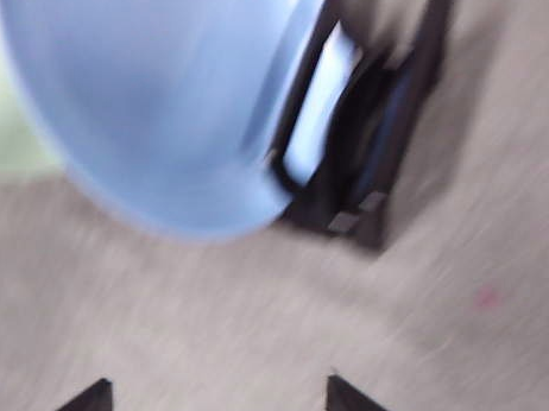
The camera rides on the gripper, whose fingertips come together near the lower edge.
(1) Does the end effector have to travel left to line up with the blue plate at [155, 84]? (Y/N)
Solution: Y
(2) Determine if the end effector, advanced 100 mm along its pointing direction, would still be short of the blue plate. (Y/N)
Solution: Y
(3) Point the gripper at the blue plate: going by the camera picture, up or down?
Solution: up
